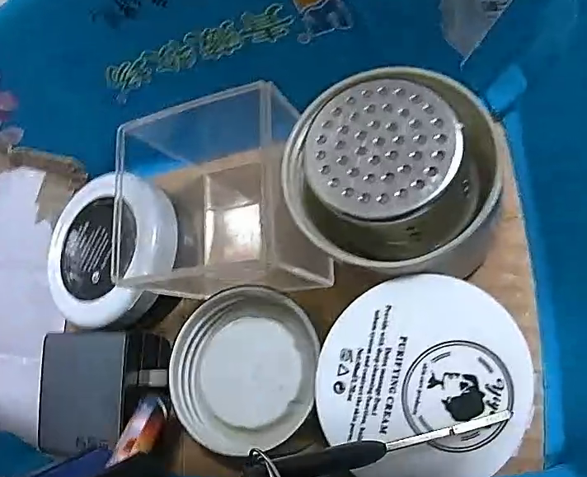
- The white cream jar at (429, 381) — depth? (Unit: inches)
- 5.2 in.
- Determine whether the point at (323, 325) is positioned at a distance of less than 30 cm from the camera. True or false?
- True.
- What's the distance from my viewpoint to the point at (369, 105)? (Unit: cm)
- 14.6 cm.
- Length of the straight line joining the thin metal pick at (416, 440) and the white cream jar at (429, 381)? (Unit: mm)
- 17 mm.
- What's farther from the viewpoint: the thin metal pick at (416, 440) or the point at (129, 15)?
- The point at (129, 15).
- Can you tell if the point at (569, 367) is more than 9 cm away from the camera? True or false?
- True.
